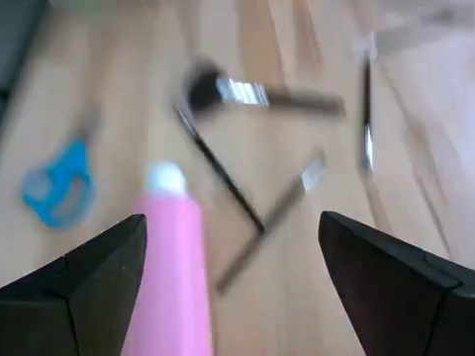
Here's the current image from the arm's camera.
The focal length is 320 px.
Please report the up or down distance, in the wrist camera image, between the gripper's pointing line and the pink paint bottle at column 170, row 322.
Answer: 7.3 cm down
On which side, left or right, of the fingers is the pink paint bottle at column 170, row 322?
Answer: Left
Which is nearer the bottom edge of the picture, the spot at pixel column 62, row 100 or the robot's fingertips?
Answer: The robot's fingertips
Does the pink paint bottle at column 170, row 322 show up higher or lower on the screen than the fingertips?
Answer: Lower
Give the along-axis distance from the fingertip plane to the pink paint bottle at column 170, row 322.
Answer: 3.4 cm
